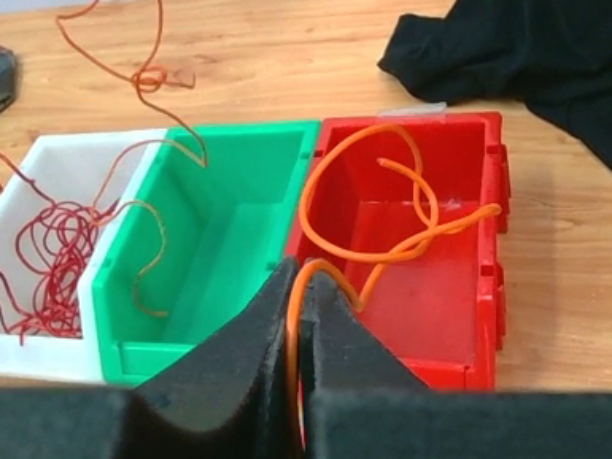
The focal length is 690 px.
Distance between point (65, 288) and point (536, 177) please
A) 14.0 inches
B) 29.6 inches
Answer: A)
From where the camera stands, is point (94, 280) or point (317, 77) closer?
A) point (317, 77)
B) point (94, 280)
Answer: B)
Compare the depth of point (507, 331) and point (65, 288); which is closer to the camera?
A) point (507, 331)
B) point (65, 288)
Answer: A)
